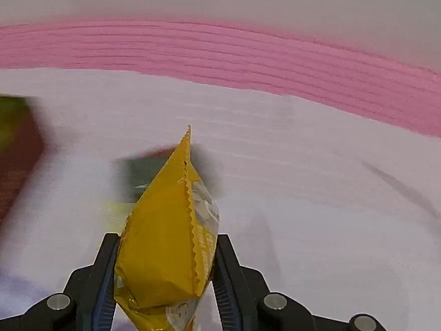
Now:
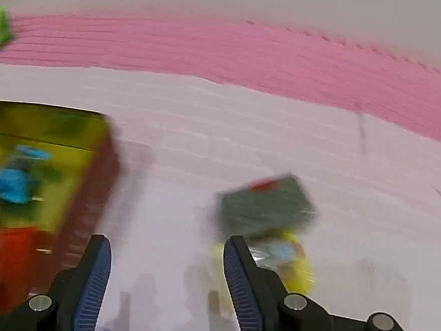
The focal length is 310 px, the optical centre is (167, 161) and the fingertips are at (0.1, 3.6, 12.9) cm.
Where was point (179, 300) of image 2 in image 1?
[79, 252]
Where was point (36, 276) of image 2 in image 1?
out of view
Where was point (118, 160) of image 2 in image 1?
[44, 140]
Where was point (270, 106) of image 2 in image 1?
[192, 91]
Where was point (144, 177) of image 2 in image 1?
[66, 154]
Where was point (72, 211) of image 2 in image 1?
out of view
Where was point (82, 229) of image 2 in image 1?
[1, 192]
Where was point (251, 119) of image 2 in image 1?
[171, 102]
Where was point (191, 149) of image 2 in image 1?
[111, 129]
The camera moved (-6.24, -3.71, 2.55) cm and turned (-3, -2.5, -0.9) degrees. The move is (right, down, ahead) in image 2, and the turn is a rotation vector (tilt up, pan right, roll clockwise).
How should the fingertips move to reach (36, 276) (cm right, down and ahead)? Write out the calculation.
Same point in image 1: out of view, so can't triangulate
Depth ≈ 16.5 cm
Right of the camera ≈ -7.8 cm
Down from the camera ≈ 6.9 cm
Offset = (right, down, depth) − fingertips = (-7.8, 6.9, 16.5) − (0.1, 3.6, 12.9) = (-7.9, 3.3, 3.6) cm
If I closed now, would that point be between the fingertips? no
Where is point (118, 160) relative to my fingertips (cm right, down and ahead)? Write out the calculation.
Same point in image 1: (44, 140)
Lens distortion: too large to triangulate
Depth ≈ 25.0 cm
Right of the camera = (x − centre x) × depth ÷ focal length = (118 − 167) × 25.0 ÷ 310 = -4.0 cm
Down from the camera = (y − centre y) × depth ÷ focal length = (160 − 161) × 25.0 ÷ 310 = -0.1 cm
Offset = (right, down, depth) − fingertips = (-4.0, -0.1, 25.0) − (0.1, 3.6, 12.9) = (-4.1, -3.7, 12.1) cm
If I closed now, would that point be between the fingertips? no
